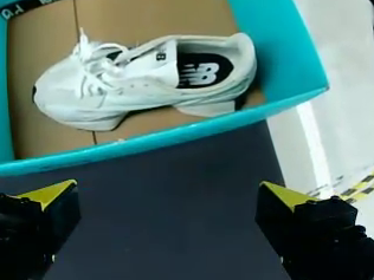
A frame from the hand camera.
Pixel (124, 271) appears at a camera distance of 0.331 meters.
The distance from the camera to the teal shoebox at (134, 142) comes out to 0.194 meters.
The distance between the lens and pixel (164, 53) is 0.243 meters.
The estimated depth of pixel (227, 264) from the camera is 0.344 meters.
Pixel (146, 152) lies at roughly 0.345 meters from the camera.
Between pixel (111, 200) and the teal shoebox at (134, 142), the distance is 0.179 meters.
Depth comparison of pixel (52, 68) and pixel (111, 200): the farther is pixel (111, 200).
From the lens, pixel (276, 69) is about 0.298 meters away.
